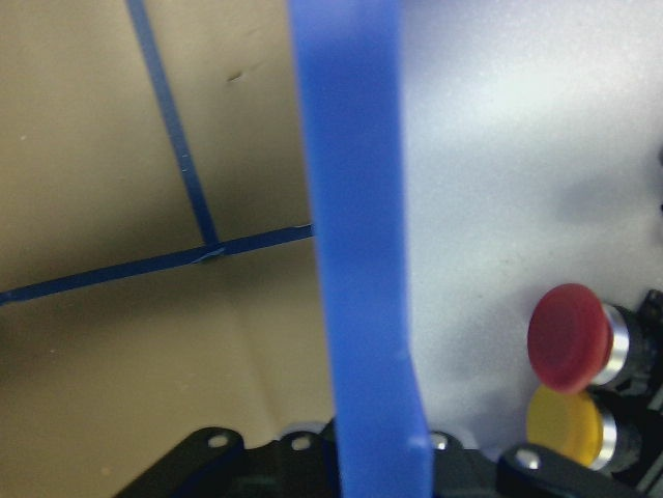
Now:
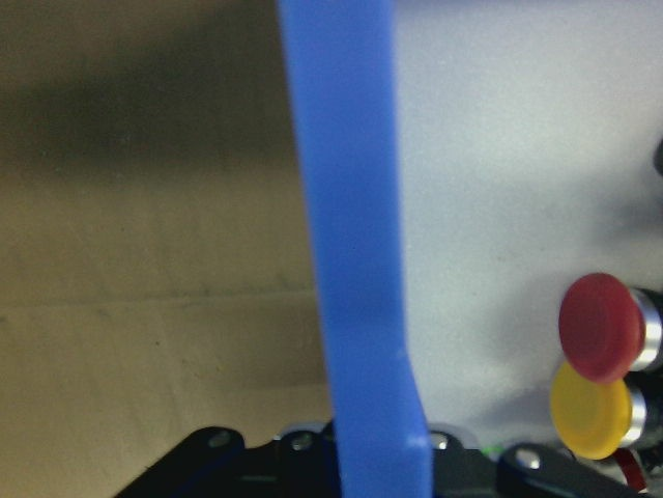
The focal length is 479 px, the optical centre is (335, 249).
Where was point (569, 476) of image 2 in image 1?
on the gripper
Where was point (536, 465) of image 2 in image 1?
on the gripper
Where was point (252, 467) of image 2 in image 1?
on the gripper
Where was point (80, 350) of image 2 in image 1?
hidden
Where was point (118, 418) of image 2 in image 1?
out of view
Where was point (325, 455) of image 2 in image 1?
on the gripper
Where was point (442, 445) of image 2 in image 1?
on the gripper
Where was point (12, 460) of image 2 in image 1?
out of view
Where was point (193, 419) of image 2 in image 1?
out of view
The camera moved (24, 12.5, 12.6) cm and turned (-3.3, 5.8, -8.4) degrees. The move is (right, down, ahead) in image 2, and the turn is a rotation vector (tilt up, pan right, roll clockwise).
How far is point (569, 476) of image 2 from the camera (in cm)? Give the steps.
Same point in image 1: it moves with the camera, so can't triangulate
Depth by eye ≈ 10.0 cm
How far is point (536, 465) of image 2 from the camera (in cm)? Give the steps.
Same point in image 1: it moves with the camera, so can't triangulate
Depth by eye ≈ 10.2 cm
